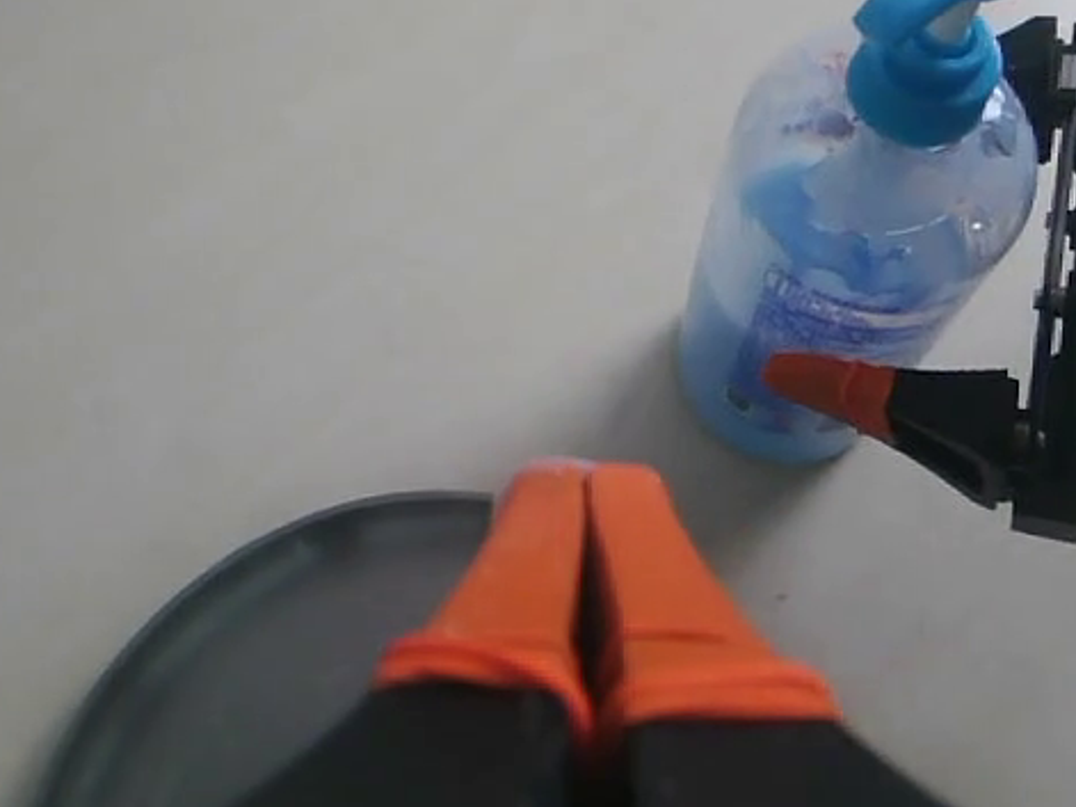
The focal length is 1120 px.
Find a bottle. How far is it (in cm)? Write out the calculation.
Location: (873, 193)
Opposite edges: (771, 69), (1001, 253)
Size in the image = sqrt((1001 - 771)^2 + (253 - 69)^2) = 295 px
Actual size: about 8.1 cm
Distance = focal length * actual size / size in the image = 1120 * 8.1 / 295 = 30.8 cm
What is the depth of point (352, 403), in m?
0.457
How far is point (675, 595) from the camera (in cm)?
9.0
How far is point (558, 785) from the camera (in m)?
0.064
